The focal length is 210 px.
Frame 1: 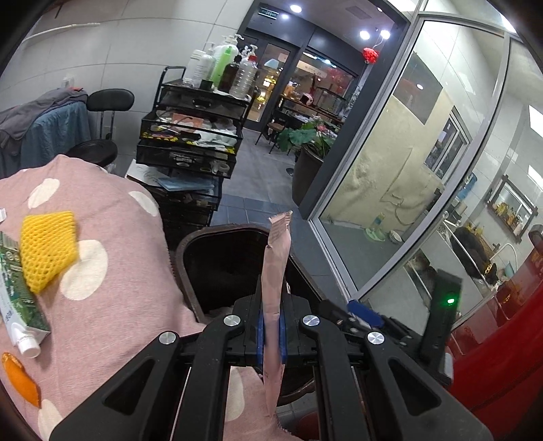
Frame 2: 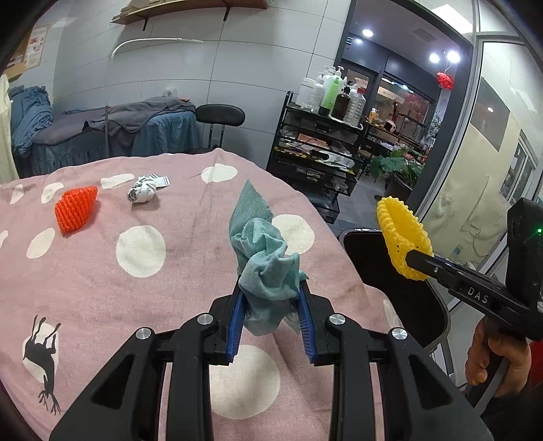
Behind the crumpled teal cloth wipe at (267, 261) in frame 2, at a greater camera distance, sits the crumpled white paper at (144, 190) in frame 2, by 142 mm.
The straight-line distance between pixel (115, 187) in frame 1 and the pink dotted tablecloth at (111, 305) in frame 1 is 207 mm.
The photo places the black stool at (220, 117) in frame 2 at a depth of 1102 mm.
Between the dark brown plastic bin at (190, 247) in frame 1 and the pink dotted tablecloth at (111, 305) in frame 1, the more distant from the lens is the dark brown plastic bin.
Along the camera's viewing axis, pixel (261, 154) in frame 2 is 1341 mm out.
